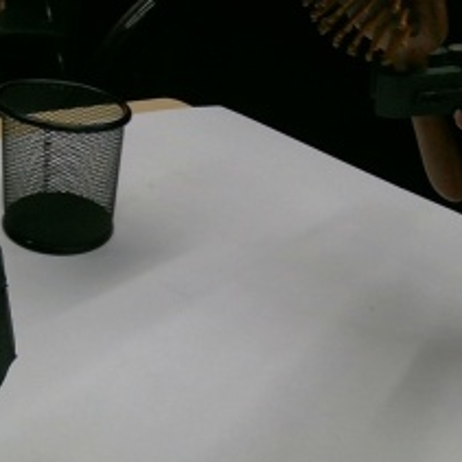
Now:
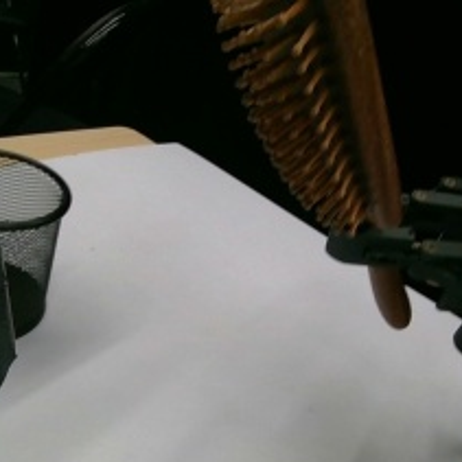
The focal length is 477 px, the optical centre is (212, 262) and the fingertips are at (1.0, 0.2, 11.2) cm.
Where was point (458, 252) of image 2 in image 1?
out of view
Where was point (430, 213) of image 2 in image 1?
out of view
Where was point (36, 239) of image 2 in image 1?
[104, 144]
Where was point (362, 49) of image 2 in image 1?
out of view
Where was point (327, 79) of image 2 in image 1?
out of view
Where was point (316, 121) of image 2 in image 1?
out of view
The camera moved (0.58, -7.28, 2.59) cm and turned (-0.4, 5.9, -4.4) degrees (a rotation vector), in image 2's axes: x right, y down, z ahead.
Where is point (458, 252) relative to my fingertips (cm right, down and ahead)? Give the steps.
Same point in image 1: out of view, so can't triangulate
Depth ≈ 22.8 cm
Right of the camera = (x − centre x) × depth ÷ focal length = (458 − 212) × 22.8 ÷ 477 = 11.8 cm
Down from the camera = (y − centre y) × depth ÷ focal length = (252 − 262) × 22.8 ÷ 477 = -0.5 cm
From the fingertips = (right, down, depth) − fingertips = (11.8, -0.5, 22.8) − (1.0, 0.2, 11.2) = (10.8, -0.7, 11.6) cm
If I closed now, would that point be between the fingertips? no
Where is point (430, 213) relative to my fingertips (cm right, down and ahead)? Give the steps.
Same point in image 1: out of view, so can't triangulate
Depth ≈ 25.9 cm
Right of the camera = (x − centre x) × depth ÷ focal length = (430 − 212) × 25.9 ÷ 477 = 11.8 cm
Down from the camera = (y − centre y) × depth ÷ focal length = (213 − 262) × 25.9 ÷ 477 = -2.7 cm
From the fingertips = (right, down, depth) − fingertips = (11.8, -2.7, 25.9) − (1.0, 0.2, 11.2) = (10.8, -2.9, 14.7) cm
If I closed now, would that point be between the fingertips? no
